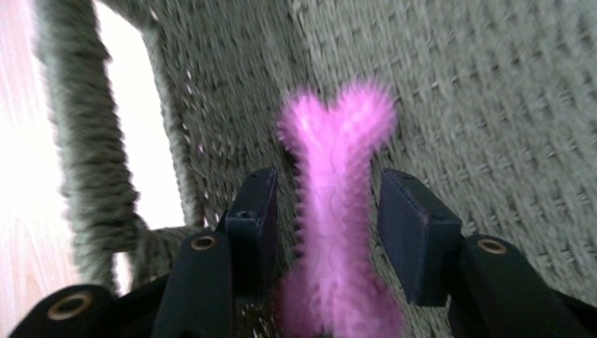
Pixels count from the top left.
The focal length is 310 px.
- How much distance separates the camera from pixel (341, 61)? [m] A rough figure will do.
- about 0.18 meters
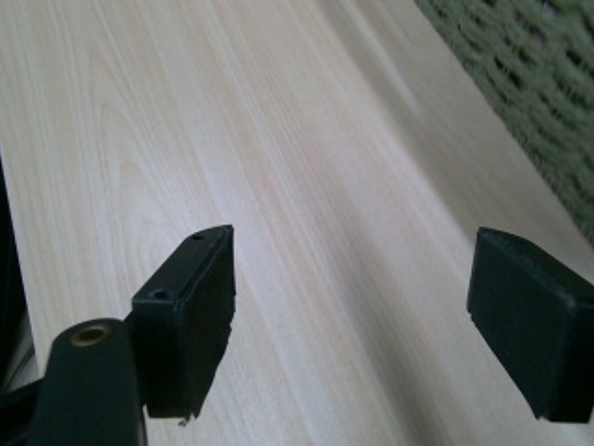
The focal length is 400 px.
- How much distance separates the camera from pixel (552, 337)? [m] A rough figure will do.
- about 0.07 meters
